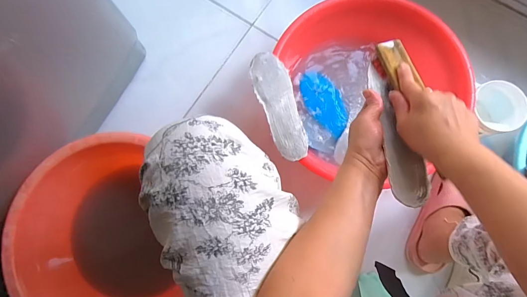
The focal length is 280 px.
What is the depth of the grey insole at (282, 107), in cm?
58.5
